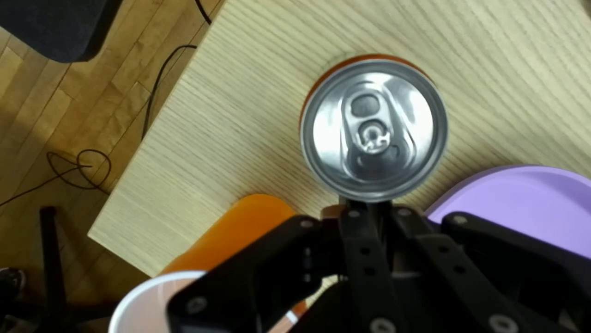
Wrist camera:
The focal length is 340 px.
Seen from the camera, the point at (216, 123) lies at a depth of 9.5 in.
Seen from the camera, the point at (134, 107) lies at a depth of 40.1 in.
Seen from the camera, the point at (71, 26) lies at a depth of 8.2 in.
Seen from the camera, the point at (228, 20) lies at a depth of 8.6 in.
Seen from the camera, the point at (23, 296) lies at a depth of 51.2 in.
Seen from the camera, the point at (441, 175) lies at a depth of 9.3 in.
